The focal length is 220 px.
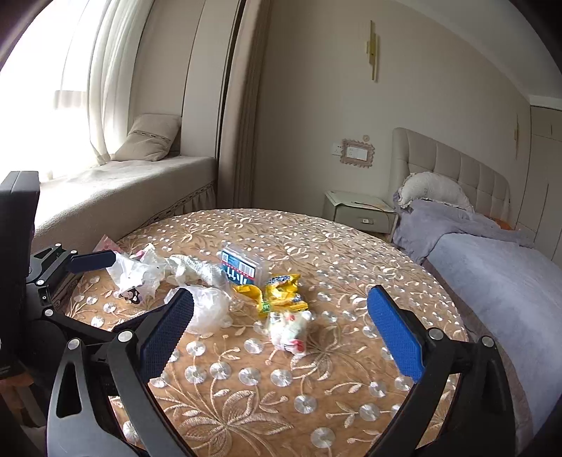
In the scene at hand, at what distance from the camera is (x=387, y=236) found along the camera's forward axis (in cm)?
139.3

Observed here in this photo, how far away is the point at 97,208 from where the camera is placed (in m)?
0.346

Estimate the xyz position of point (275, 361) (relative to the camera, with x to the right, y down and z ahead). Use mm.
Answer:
(-6, 156, 226)

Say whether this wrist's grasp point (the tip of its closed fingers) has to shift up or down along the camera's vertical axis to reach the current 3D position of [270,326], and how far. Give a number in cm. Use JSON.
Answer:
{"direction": "down", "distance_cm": 8.1}

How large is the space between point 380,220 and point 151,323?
148.4 cm

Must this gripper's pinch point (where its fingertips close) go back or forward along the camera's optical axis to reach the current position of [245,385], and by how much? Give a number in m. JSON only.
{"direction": "forward", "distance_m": 0.060}

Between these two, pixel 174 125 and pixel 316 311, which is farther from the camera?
pixel 174 125

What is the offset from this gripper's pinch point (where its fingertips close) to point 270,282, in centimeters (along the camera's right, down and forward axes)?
(-1.6, 4.3, 20.1)

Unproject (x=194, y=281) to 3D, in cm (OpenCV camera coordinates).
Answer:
(-14.3, 8.3, 33.1)

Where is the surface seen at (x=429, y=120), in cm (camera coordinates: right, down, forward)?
(129.0, -95.3, 135.4)

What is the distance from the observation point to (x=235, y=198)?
1.208 m

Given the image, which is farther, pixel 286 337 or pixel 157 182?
pixel 157 182

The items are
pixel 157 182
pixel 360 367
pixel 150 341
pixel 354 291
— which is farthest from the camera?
pixel 157 182

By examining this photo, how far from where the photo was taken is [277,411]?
16.3 centimetres

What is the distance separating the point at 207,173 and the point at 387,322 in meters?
1.112

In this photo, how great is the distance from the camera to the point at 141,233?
0.464 metres

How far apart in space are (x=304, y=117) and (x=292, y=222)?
44.85 inches

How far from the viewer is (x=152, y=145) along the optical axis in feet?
3.284

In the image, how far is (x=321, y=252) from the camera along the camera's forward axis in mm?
495

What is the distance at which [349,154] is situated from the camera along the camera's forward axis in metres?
1.540

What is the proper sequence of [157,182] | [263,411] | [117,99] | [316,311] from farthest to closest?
[117,99], [157,182], [316,311], [263,411]

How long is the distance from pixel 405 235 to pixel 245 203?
1055mm

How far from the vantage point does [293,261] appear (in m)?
0.444

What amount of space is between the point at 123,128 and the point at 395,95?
6.710 ft

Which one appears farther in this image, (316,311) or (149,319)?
(316,311)

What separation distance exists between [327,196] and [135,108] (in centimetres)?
155.2

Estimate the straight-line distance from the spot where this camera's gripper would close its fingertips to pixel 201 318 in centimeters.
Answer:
14.8
